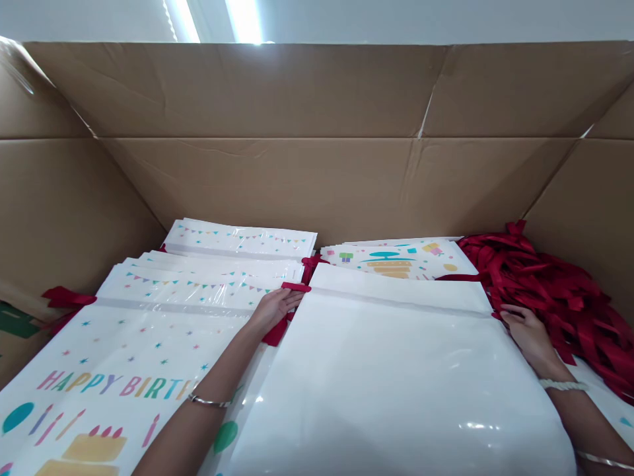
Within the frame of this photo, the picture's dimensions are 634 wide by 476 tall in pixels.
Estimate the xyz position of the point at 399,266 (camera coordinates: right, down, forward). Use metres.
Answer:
(0.242, 0.113, 0.579)

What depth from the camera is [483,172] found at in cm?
47.3

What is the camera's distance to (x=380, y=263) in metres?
0.598

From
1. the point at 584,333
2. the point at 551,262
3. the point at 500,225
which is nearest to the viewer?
the point at 584,333

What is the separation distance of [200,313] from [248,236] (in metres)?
0.270

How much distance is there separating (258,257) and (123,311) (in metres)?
0.298

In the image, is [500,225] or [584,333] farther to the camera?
[500,225]

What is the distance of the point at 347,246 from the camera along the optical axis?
673 mm

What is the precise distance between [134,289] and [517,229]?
1028 millimetres

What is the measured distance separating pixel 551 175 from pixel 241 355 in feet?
2.742

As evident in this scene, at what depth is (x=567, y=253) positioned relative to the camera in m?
0.429

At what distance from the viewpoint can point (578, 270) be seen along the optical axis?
0.391 meters

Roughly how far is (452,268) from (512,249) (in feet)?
0.596

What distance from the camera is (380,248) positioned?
66.2 cm

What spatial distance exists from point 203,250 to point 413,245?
624 mm

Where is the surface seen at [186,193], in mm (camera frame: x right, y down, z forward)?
(-348, -160, 603)

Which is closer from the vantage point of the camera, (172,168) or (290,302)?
(290,302)

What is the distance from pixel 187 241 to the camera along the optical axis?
2.017ft

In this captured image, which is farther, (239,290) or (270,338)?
(239,290)

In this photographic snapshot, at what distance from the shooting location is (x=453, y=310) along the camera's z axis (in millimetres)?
400

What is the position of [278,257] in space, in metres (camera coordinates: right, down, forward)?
(-0.100, 0.070, 0.562)

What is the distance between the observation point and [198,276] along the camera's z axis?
1.745ft

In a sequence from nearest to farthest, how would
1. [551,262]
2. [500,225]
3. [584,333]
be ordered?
[584,333]
[551,262]
[500,225]
